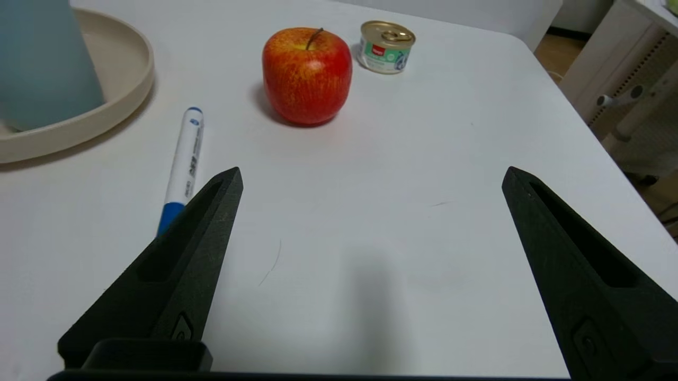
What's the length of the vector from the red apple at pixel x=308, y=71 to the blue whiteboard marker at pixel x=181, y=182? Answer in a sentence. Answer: The distance separating the red apple at pixel x=308, y=71 and the blue whiteboard marker at pixel x=181, y=182 is roughly 125 millimetres.
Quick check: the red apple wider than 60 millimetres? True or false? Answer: true
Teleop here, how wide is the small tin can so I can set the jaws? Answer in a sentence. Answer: The width across the small tin can works out to 56 millimetres.
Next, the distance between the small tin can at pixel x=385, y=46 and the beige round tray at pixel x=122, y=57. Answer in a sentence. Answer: The estimated distance from the beige round tray at pixel x=122, y=57 to the small tin can at pixel x=385, y=46 is 267 millimetres.
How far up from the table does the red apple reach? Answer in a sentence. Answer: The red apple rises 70 millimetres from the table.
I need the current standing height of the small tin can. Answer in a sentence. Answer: As it sits, the small tin can is 37 millimetres tall.
